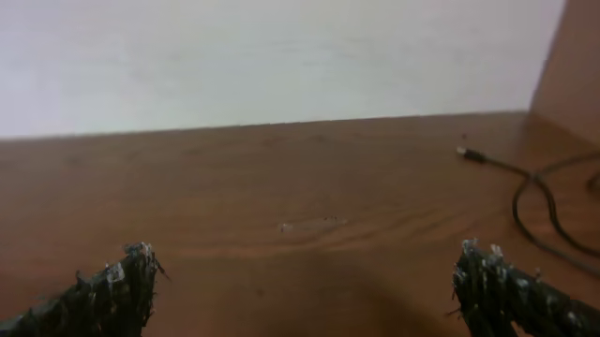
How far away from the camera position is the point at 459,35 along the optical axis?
1.846ft

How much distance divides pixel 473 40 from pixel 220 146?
51.2cm

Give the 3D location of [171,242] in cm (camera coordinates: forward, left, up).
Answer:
(34.1, 14.2, -8.6)

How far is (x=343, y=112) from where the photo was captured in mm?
622

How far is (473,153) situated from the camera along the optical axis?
0.488 metres

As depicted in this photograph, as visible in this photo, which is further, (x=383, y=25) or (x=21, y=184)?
(x=383, y=25)

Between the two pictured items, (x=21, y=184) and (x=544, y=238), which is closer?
(x=544, y=238)

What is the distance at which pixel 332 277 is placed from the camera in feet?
0.973

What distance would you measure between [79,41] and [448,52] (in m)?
0.666

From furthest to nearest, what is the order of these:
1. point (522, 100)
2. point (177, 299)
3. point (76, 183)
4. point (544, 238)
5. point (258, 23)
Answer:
1. point (522, 100)
2. point (258, 23)
3. point (76, 183)
4. point (544, 238)
5. point (177, 299)

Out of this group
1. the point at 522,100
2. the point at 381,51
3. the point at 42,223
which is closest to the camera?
the point at 42,223

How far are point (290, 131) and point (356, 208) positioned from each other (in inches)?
9.94

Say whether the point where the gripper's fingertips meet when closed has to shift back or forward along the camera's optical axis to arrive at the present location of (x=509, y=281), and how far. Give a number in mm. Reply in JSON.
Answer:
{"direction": "back", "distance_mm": 24}

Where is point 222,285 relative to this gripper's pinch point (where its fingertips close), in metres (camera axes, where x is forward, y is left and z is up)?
(0.197, 0.072, -0.080)

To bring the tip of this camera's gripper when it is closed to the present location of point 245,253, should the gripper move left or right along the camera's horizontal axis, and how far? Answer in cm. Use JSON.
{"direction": "left", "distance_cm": 5.6}

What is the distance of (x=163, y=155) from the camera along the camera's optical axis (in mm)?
518

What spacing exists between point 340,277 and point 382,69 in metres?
0.430

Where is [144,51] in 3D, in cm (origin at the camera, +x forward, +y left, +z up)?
(53.3, 26.9, 20.3)

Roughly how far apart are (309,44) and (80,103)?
0.444 m

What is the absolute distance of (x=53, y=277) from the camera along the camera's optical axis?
304 mm

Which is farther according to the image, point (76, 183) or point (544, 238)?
point (76, 183)

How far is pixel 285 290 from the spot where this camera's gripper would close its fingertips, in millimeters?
207

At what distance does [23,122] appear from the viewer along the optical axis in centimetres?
57.6

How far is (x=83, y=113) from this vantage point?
0.577m

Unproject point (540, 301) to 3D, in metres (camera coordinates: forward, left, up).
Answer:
(0.063, -0.051, -0.028)

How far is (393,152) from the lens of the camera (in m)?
0.510

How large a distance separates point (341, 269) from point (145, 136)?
468 millimetres
